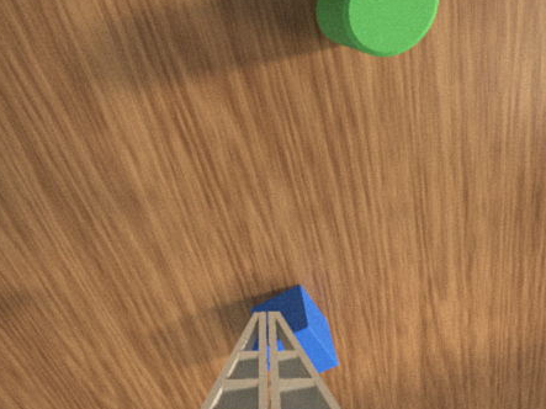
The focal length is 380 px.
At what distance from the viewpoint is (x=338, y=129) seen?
156 mm

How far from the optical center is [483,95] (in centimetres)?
15.4

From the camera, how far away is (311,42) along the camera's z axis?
5.53 inches

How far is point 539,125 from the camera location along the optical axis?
161 millimetres

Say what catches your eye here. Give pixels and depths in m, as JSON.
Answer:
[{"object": "cylinder", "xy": [380, 4], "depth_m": 0.097}, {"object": "cube", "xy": [302, 325], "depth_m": 0.167}]

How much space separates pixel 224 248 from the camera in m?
0.18

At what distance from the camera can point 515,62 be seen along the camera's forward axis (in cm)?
14.9

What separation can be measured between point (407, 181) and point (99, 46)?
13.5 centimetres

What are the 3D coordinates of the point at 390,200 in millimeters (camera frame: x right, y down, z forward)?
(51, -2, 173)

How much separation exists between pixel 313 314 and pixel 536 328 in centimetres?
12.7

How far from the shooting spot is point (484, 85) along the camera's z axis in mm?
153

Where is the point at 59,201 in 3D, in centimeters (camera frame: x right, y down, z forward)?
(-9.4, -0.1, 16.2)

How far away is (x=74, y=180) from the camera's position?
15.8 centimetres
